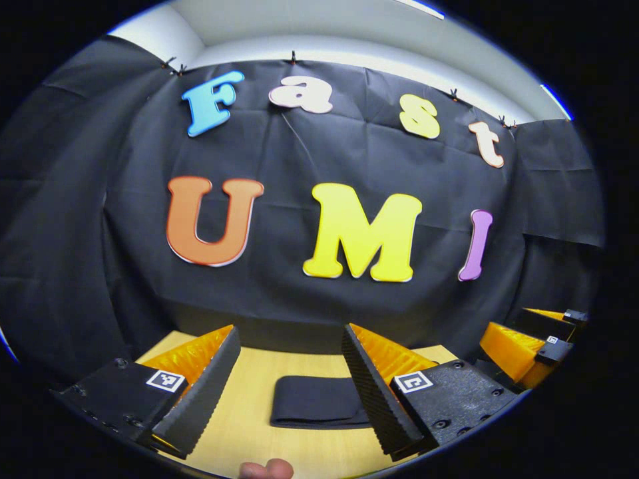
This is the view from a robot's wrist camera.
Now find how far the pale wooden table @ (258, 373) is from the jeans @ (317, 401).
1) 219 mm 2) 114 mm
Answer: 1)
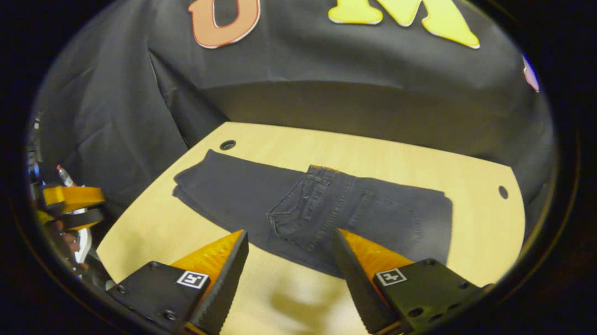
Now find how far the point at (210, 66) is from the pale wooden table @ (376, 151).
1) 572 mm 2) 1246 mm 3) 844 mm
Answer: 1)
